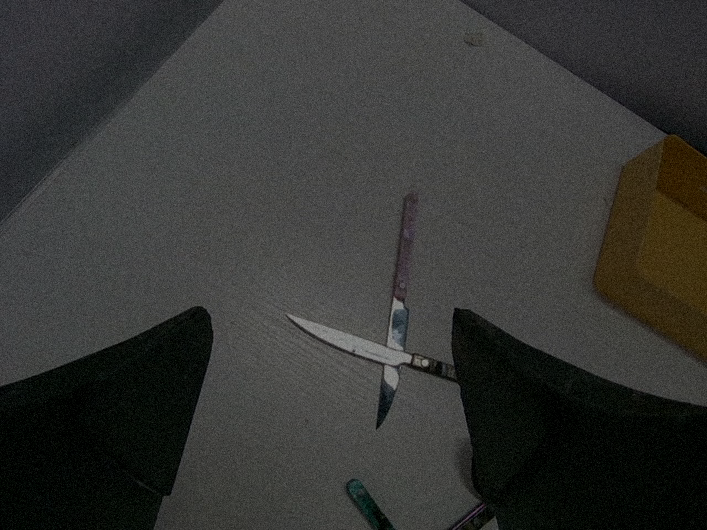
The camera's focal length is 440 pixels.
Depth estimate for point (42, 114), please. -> approximately 15.1 inches
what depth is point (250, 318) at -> approximately 14.9 inches
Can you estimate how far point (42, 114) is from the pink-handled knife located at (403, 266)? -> approximately 14.1 inches
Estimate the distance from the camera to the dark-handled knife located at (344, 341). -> approximately 15.4 inches
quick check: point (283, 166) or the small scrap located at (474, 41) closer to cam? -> point (283, 166)
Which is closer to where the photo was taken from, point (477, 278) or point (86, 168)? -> point (86, 168)
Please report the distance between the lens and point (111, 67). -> approximately 16.6 inches
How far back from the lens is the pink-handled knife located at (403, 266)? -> approximately 16.8 inches
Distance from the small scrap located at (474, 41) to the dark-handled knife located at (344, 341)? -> approximately 16.9 inches
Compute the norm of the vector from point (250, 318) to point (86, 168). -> approximately 7.8 inches
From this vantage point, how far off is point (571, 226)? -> approximately 19.7 inches
